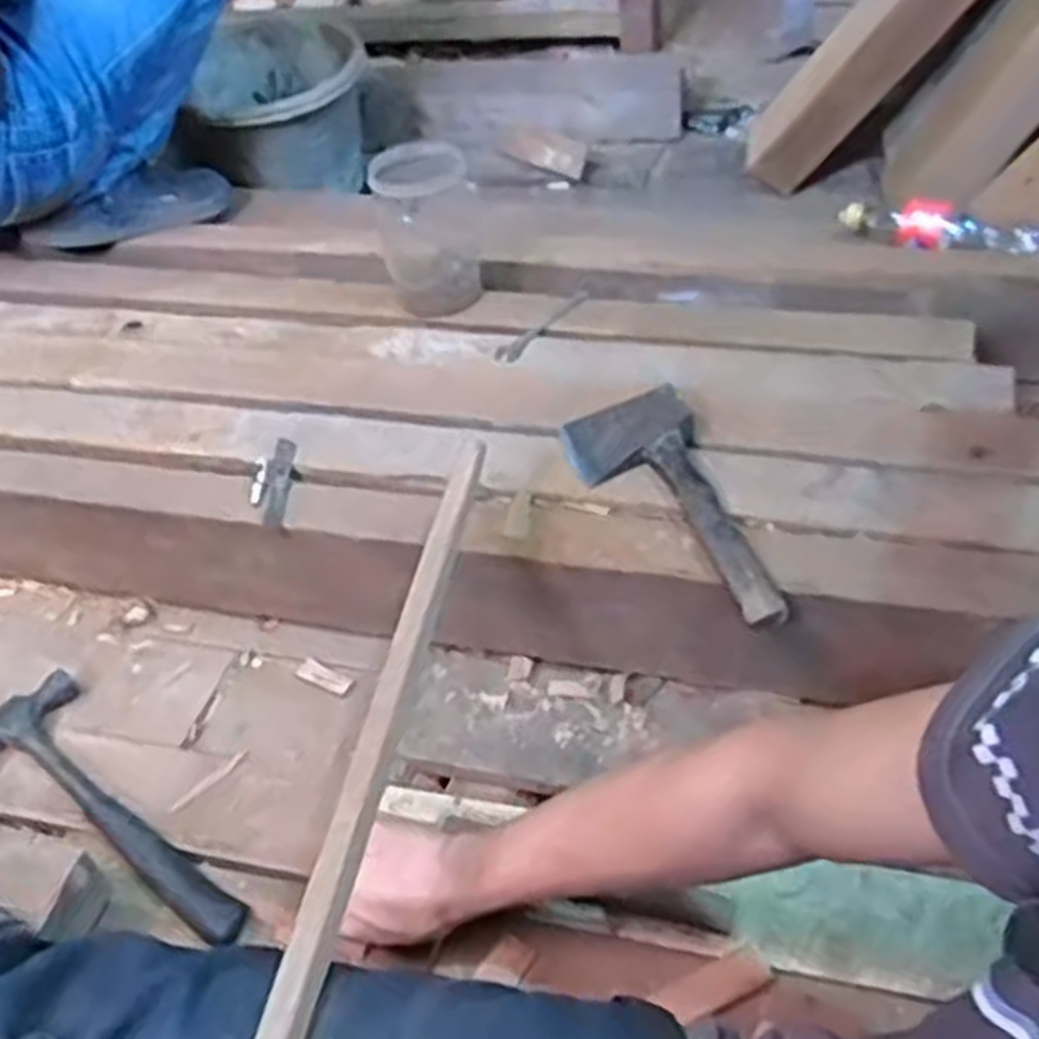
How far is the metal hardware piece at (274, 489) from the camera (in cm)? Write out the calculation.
Edge pixels: (291, 440), (262, 525)
Actual size ≈ 8.2 cm
Size in pixels = √((291 - 262)² + (525 - 440)²) = 90 px
Focal length ≈ 1040 px
Depth = focal length · actual size / size in pixels = 1040 · 8.2 / 90 = 94.8 cm
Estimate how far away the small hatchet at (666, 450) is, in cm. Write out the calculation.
Edge pixels: (640, 394), (755, 625)
Actual size ≈ 20.7 cm
Size in pixels = √((755 - 640)² + (625 - 394)²) = 258 px
Depth = focal length · actual size / size in pixels = 1040 · 20.7 / 258 = 83.4 cm
